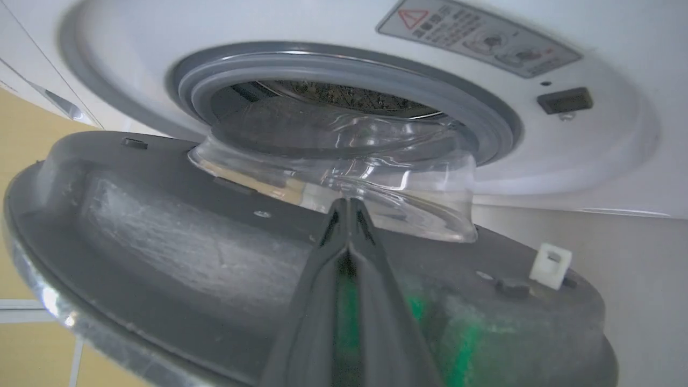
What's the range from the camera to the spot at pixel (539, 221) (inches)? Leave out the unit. 21.1
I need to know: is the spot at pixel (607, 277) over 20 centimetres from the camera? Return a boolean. True
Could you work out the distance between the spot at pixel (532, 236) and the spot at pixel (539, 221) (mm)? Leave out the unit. 35
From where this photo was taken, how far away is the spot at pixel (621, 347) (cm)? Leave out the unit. 40.7
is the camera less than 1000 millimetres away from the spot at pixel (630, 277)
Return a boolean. True
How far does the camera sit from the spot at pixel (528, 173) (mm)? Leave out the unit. 277
